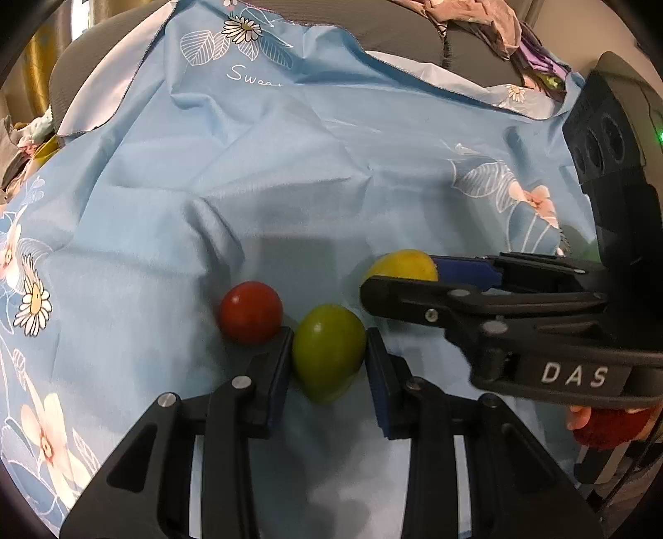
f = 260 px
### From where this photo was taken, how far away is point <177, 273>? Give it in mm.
~102 mm

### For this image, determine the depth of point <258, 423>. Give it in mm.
~62 mm

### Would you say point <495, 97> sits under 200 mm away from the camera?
no

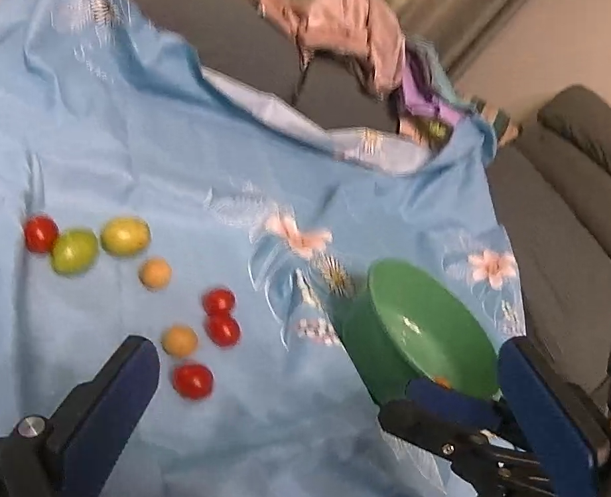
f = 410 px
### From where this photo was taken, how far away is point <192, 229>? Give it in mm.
~418 mm

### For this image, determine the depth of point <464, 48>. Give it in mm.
~1428 mm

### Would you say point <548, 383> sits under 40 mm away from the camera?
no

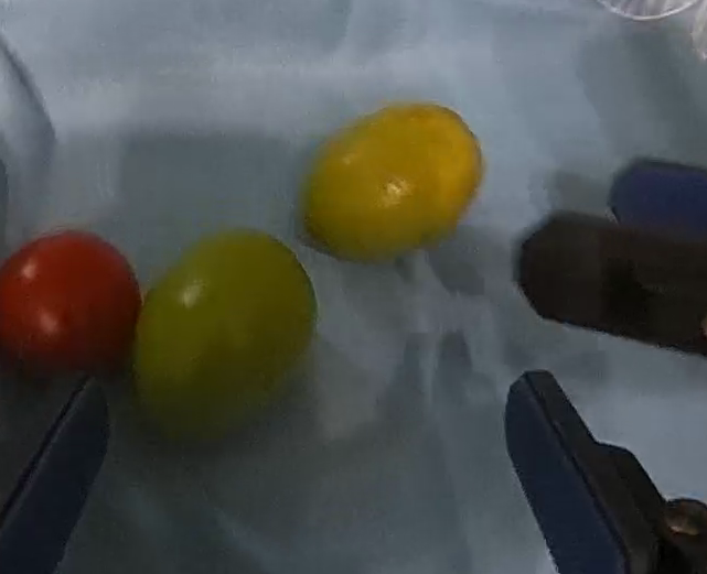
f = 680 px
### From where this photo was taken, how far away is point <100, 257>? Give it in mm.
~126 mm

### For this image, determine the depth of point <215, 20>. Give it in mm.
~163 mm

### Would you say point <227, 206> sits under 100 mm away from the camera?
no

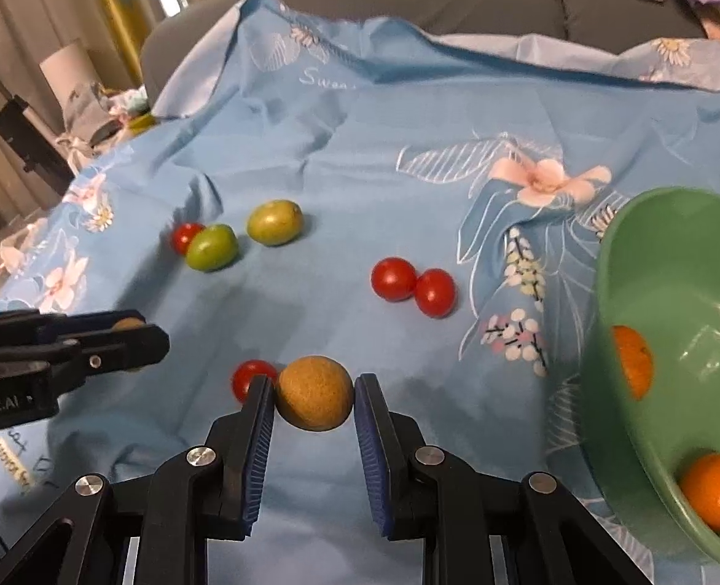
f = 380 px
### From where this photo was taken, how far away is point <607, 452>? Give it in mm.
~118 mm

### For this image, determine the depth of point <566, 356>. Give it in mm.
~191 mm

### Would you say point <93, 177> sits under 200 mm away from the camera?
no

